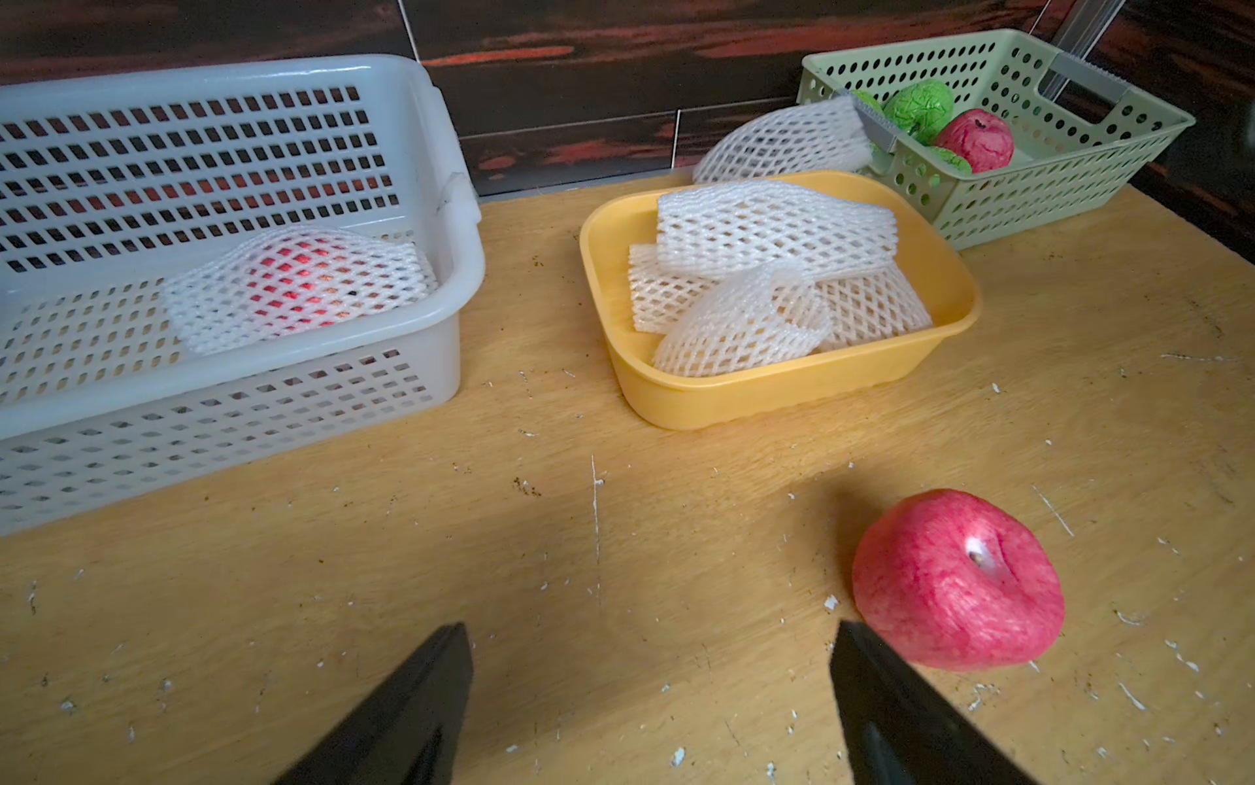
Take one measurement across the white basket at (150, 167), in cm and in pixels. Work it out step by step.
Physical span ≈ 23.8 cm
Opposite edges: (212, 67), (247, 460)
Apparent span = √((247 − 212)² + (460 − 67)²) = 395 px
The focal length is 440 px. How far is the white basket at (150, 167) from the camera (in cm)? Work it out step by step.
Distance from the camera = focal length × physical span / apparent span = 440 × 23.8 / 395 = 26.5 cm
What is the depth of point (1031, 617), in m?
0.172
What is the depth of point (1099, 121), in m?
0.453
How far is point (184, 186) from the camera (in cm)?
30.6
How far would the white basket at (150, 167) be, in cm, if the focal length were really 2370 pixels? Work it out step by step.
Distance from the camera = focal length × physical span / apparent span = 2370 × 23.8 / 395 = 142.8 cm
